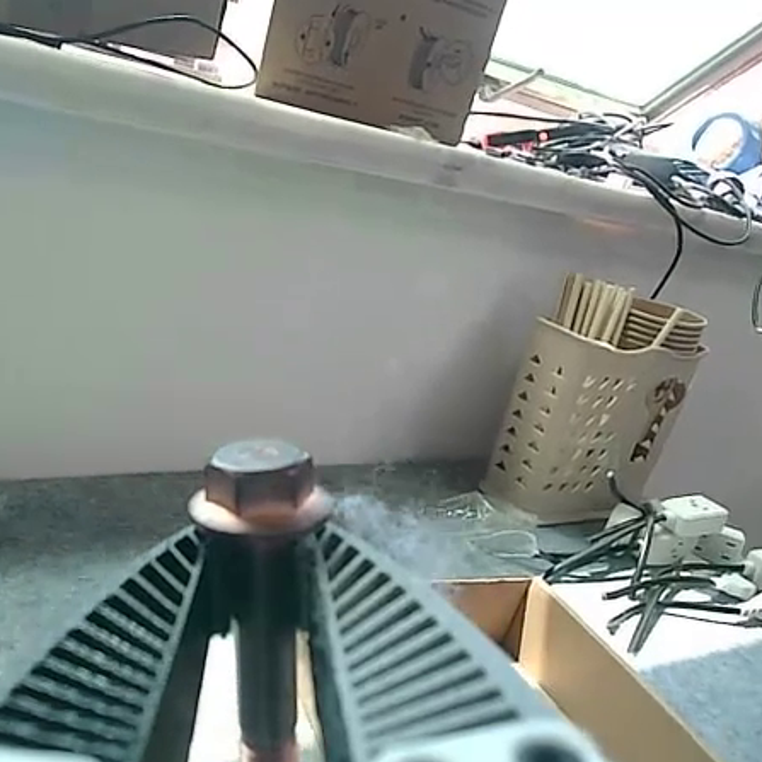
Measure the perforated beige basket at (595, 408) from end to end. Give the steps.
Real size ≈ 15.3 cm
Endpoints: (556, 522), (617, 351)
Size in the image = √((617 − 556)² + (522 − 351)²) = 182 px
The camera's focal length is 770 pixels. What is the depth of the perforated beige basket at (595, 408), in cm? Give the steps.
Depth = focal length × real size ÷ size in the image = 770 × 15.3 ÷ 182 = 64.7 cm
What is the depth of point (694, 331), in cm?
63.2
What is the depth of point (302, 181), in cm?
51.9
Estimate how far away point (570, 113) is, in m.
1.384
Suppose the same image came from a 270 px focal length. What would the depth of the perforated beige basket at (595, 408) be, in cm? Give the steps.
Depth = focal length × real size ÷ size in the image = 270 × 15.3 ÷ 182 = 22.7 cm
